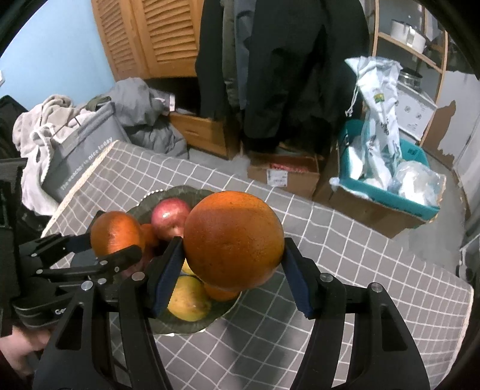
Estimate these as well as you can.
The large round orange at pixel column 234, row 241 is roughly 2.3 in across.
